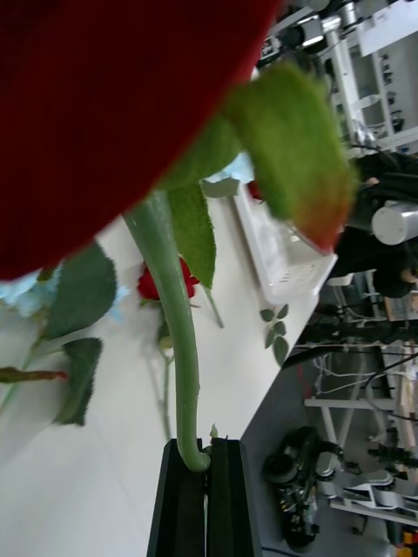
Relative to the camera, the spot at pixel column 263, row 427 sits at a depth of 220 centimeters.
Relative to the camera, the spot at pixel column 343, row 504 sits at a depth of 290 centimeters.
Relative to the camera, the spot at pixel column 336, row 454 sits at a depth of 234 centimeters.
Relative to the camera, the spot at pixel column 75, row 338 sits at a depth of 36 centimeters.
